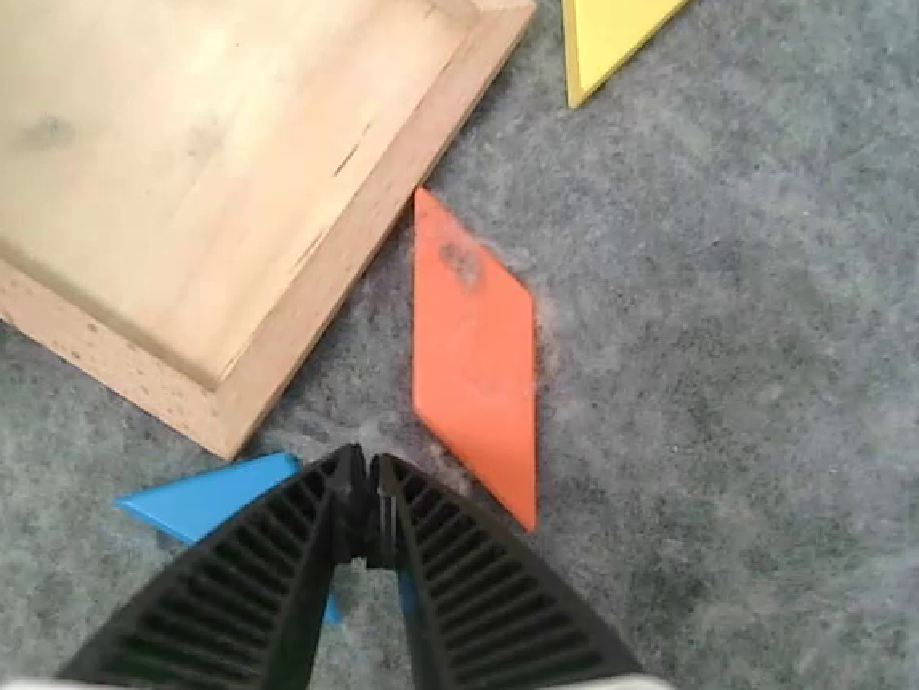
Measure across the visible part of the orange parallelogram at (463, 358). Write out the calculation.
Real size ≈ 2.6 cm
Opposite edges: (411, 358), (538, 358)
Size in pixels = 538 − 411 = 127 px
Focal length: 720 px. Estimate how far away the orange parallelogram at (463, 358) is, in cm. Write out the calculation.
Depth = focal length × real size ÷ size in pixels = 720 × 2.6 ÷ 127 = 14.7 cm
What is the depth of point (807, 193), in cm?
17.8
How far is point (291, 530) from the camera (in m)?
0.11
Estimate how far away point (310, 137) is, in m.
0.16
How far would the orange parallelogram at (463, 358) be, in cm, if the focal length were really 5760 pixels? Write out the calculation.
Depth = focal length × real size ÷ size in pixels = 5760 × 2.6 ÷ 127 = 117.9 cm
